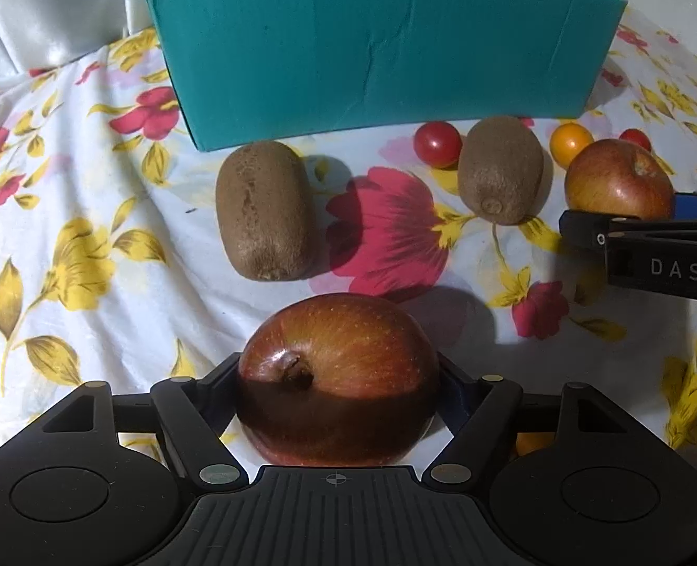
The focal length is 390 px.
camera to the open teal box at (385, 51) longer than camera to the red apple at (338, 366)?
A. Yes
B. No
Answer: A
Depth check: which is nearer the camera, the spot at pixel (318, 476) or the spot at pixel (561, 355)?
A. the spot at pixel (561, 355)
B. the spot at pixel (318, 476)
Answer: B
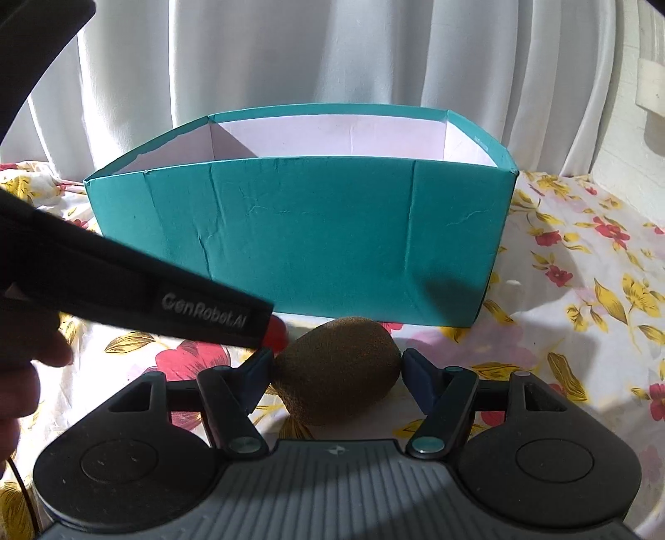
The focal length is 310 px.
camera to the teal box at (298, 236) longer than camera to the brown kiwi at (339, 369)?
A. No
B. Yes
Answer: B
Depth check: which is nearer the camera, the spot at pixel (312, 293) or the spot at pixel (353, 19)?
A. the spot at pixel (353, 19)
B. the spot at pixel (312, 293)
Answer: B
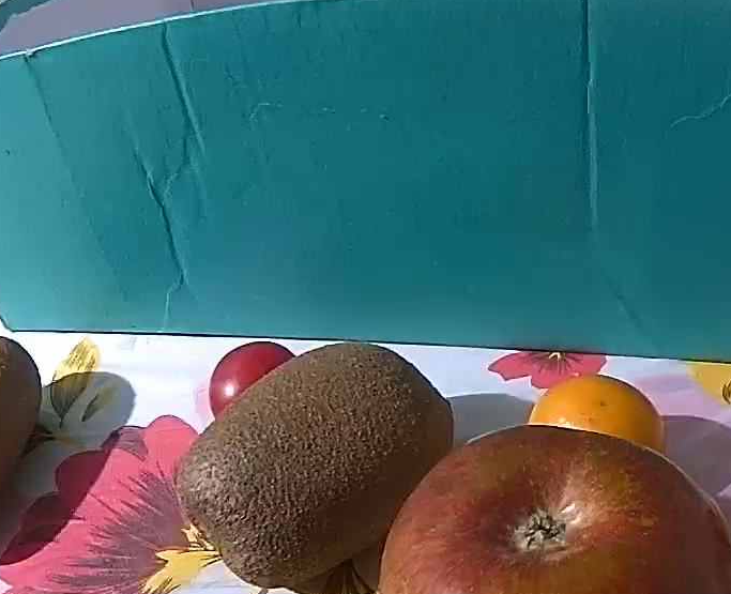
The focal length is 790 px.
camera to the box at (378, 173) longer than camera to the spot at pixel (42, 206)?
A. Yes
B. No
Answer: B
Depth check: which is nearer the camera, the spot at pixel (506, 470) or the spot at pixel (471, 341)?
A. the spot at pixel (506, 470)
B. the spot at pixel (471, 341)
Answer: A
